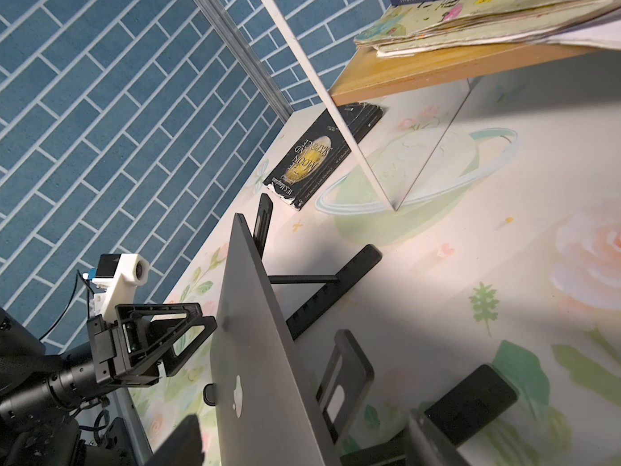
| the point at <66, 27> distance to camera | 56.5 cm |
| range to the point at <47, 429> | 31.9 cm |
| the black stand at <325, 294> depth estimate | 37.8 cm |
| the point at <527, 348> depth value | 23.5 cm |
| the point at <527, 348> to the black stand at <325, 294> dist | 20.5 cm |
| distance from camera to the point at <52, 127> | 56.1 cm |
